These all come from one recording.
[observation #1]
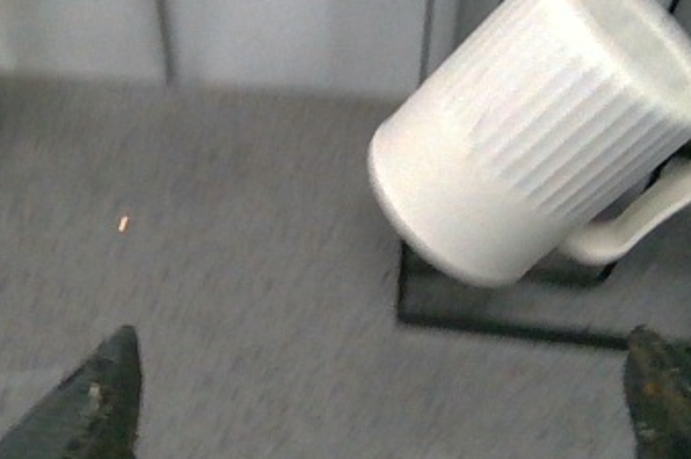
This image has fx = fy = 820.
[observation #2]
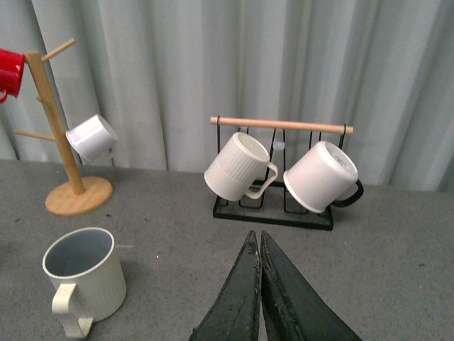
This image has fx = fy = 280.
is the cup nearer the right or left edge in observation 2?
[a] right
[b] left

[b]

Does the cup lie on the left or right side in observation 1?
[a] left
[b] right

[b]

